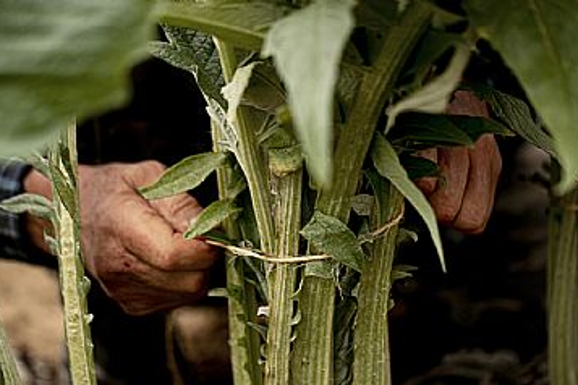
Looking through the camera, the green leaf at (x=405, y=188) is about 56 inches away.
